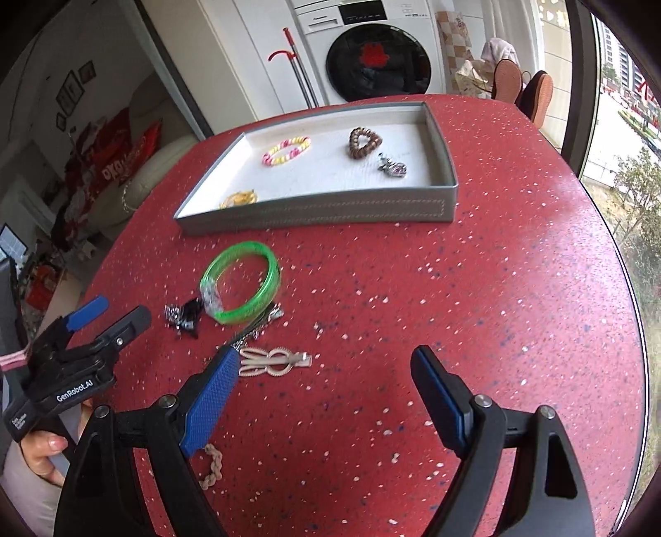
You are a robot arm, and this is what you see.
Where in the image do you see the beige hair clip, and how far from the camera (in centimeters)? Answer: 273,362, 16.1 cm
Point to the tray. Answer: 314,209
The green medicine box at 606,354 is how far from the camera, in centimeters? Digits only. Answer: can't see any green medicine box
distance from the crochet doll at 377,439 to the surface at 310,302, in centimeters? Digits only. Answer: no crochet doll in view
